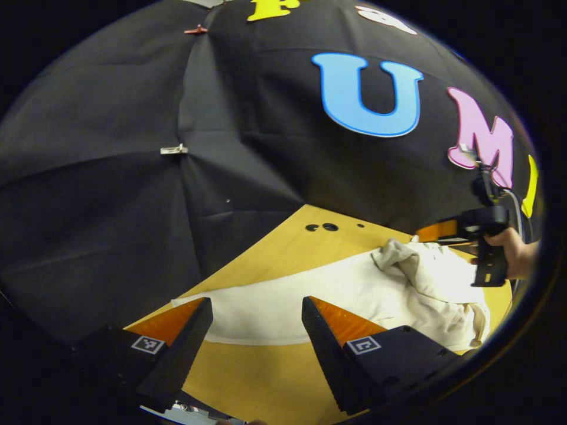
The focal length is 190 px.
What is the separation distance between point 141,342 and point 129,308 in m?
0.662

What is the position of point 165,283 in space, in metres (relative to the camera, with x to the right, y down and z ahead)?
(-0.427, 0.298, 0.553)

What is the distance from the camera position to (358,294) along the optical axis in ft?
1.060

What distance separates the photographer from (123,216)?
415 millimetres

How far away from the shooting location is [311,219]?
62.9 centimetres

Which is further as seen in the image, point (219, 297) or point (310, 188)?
point (310, 188)

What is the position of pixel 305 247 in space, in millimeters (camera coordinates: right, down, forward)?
(58, 102, 476)

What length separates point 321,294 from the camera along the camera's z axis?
12.73 inches

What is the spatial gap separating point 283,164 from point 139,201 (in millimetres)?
504

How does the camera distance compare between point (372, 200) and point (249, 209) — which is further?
point (249, 209)

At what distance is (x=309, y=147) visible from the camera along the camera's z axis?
1.911 ft

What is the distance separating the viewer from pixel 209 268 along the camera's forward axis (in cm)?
70.3

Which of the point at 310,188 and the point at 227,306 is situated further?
the point at 310,188

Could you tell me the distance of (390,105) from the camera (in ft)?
1.275

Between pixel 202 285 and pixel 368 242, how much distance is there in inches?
18.16

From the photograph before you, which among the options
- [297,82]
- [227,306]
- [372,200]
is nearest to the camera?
[227,306]

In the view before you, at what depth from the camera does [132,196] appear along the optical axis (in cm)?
43.0

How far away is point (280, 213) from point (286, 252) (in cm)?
31.8

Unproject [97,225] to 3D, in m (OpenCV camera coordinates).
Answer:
(-0.524, 0.037, 0.339)

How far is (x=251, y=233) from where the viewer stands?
745 millimetres

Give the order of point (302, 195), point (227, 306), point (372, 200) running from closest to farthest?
point (227, 306), point (372, 200), point (302, 195)

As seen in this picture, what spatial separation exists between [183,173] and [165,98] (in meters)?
0.321

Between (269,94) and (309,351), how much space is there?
756 mm
